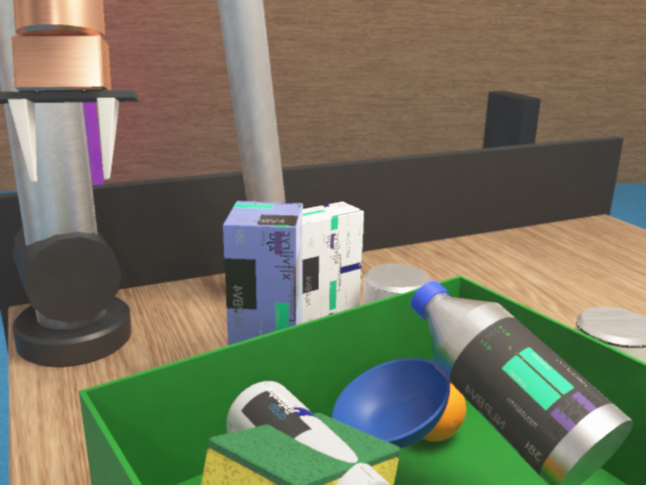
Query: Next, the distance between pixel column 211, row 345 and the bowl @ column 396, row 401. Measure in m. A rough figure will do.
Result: 0.31m
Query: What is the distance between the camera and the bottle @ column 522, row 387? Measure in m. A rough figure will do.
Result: 0.44m
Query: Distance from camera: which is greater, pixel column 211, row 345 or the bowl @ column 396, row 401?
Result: Pixel column 211, row 345
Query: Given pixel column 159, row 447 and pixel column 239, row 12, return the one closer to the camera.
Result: Pixel column 159, row 447
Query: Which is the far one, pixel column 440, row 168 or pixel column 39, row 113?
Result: Pixel column 440, row 168
